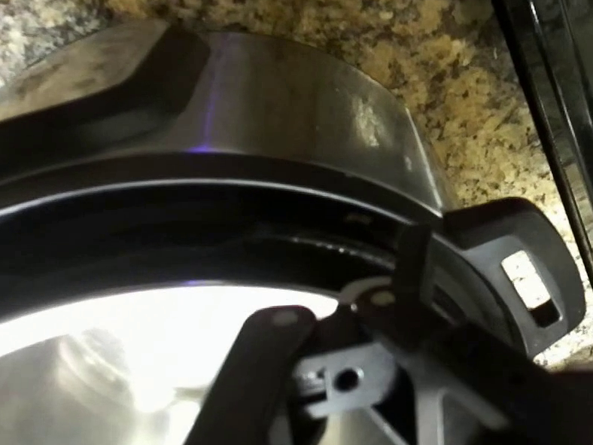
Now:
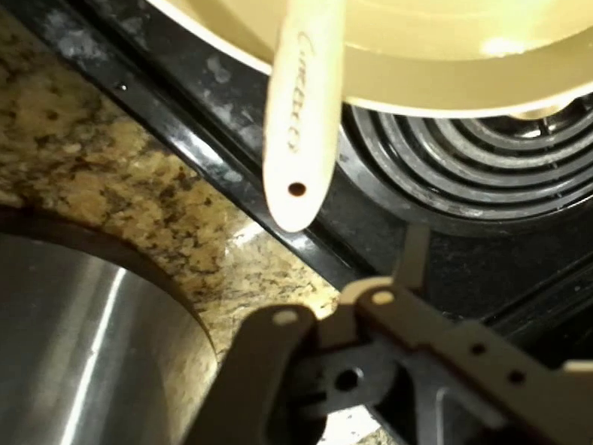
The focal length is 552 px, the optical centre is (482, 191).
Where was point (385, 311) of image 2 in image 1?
on the gripper
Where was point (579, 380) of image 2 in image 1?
on the gripper
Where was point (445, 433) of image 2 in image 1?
on the gripper
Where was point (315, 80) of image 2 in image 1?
out of view
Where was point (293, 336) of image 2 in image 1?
on the gripper
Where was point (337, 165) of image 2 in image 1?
out of view
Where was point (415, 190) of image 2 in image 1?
out of view
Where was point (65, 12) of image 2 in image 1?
out of view
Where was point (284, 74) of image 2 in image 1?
out of view
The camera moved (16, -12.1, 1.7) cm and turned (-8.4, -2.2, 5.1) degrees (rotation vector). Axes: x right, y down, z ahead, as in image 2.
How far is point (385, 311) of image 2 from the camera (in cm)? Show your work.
Match in image 1: it moves with the camera, so can't triangulate
Depth by eye ~ 11.1 cm
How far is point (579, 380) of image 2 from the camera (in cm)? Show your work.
Match in image 1: it moves with the camera, so can't triangulate
Depth by eye ~ 9.2 cm
